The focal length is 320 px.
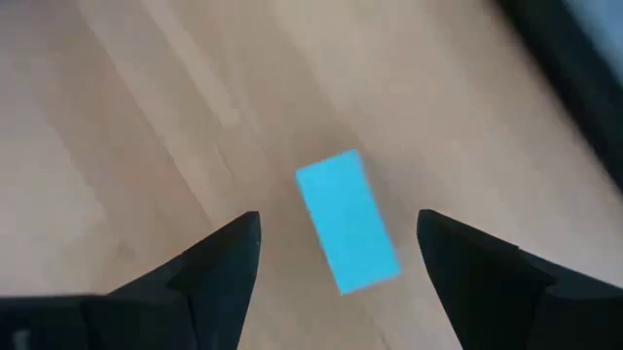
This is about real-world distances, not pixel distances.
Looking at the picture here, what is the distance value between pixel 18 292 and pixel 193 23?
18.7 cm

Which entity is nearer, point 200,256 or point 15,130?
point 200,256

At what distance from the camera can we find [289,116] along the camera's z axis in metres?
0.179

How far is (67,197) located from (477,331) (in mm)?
213

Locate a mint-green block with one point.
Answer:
[348, 223]

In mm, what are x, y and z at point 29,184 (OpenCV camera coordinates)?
(-165, 7, 183)

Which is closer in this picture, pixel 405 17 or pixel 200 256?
pixel 200 256

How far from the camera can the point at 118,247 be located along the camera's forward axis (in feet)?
0.595

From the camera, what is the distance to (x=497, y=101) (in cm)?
17.5

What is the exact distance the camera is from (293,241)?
178 mm

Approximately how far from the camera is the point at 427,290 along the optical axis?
0.175m

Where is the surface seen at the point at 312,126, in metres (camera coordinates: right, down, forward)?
(0.001, -0.026, 0.179)

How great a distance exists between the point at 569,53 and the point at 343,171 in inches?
5.47

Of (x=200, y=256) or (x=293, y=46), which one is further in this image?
(x=293, y=46)

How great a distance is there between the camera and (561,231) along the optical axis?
173 millimetres

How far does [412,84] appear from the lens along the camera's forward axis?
0.177m

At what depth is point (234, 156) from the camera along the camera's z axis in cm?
18.0

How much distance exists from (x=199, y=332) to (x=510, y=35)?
20.7 centimetres
